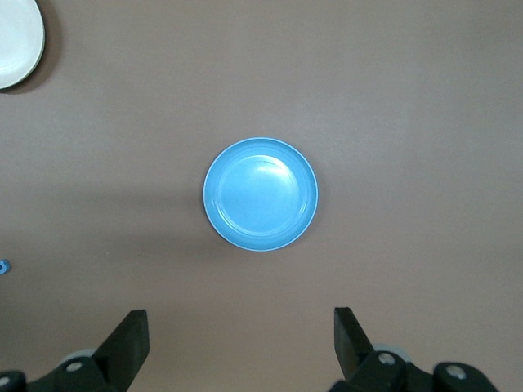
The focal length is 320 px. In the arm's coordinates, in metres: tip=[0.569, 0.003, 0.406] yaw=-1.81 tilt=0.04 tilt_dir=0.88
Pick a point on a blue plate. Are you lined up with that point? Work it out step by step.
Blue plate: pixel (260, 187)
Where the gripper would land: (262, 208)
Error right in the image: about -0.004 m
Error up in the image: about 0.037 m
Image right, in the arm's axes = (cos(yaw), sin(yaw)) = (cos(-1.81), sin(-1.81)) = (-0.237, -0.972)
Image up, in the arm's axes = (-sin(yaw), cos(yaw)) = (0.972, -0.237)
Move = error right * image right + error up * image up = -0.004 * (-0.237, -0.972) + 0.037 * (0.972, -0.237) = (0.037, -0.005) m
Goal = tip + move = (0.569, 0.003) + (0.037, -0.005) = (0.606, -0.002) m
Distance to move = sqrt(0.037^2 + (-0.005)^2) = 0.037 m
Lined up (within 0.02 m)? 0.037 >= 0.02, so no
